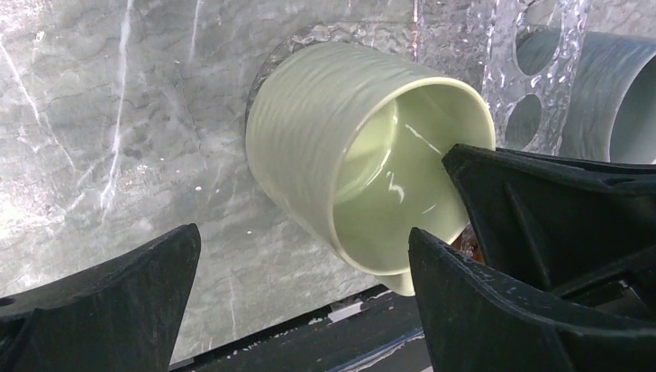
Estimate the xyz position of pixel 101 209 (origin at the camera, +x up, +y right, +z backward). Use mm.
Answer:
(-12, -117, -196)

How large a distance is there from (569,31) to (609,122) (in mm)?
60

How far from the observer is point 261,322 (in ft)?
0.899

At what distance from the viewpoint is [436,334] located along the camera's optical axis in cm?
11.3

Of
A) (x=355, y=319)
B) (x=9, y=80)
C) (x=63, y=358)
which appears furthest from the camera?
(x=355, y=319)

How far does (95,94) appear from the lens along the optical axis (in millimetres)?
177

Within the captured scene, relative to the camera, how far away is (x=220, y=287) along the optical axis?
24.7cm

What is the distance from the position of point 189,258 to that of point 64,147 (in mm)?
95

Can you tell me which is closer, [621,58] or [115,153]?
[115,153]

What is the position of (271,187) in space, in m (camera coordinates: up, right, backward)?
(-0.001, -0.029, -0.203)

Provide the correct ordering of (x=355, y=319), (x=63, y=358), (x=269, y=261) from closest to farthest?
(x=63, y=358) → (x=269, y=261) → (x=355, y=319)

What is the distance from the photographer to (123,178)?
0.643ft

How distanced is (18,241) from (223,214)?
10.0cm

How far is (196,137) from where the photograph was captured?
0.207 m

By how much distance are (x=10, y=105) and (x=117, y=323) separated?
13.4cm

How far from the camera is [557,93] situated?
0.769 feet

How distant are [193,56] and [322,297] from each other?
0.191 metres

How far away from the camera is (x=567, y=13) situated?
0.703 ft

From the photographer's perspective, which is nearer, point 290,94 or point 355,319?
point 290,94

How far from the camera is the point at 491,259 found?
171 mm

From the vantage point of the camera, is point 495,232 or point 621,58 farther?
point 621,58

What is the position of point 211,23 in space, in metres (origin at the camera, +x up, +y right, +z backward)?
(0.080, -0.058, -0.191)

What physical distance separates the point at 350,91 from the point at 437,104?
0.055 metres
